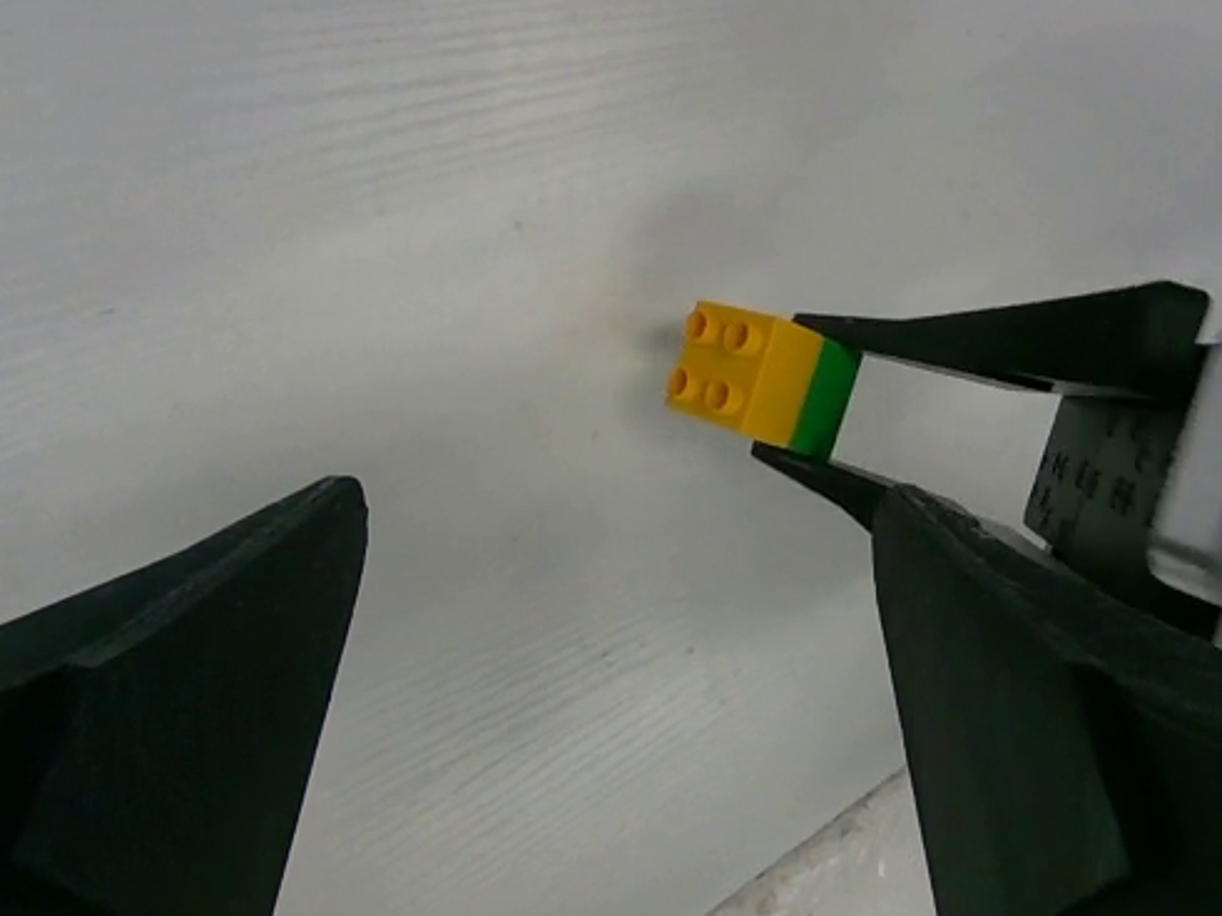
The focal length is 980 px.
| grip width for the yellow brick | 1.4 in |
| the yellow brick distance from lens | 10.1 in |
